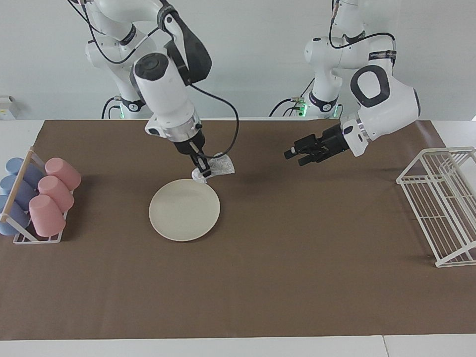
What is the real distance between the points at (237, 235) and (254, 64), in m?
1.17
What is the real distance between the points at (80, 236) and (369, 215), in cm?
91.8
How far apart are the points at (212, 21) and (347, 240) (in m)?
1.25
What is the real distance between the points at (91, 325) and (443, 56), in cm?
215.5
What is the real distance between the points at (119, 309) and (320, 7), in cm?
156.5
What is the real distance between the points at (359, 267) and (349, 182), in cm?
30.7
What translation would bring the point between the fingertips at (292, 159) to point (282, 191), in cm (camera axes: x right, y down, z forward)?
-0.3, 9.8, 15.6
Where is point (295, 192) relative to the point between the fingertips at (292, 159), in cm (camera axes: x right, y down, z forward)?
4.3, 10.3, 15.2
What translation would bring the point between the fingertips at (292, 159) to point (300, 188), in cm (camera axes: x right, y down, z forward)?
6.0, 9.0, 16.3
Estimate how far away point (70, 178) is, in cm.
93.5
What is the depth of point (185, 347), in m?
0.77
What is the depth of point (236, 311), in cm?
82.3
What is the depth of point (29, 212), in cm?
82.2
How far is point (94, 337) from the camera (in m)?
0.78
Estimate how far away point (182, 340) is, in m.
0.77
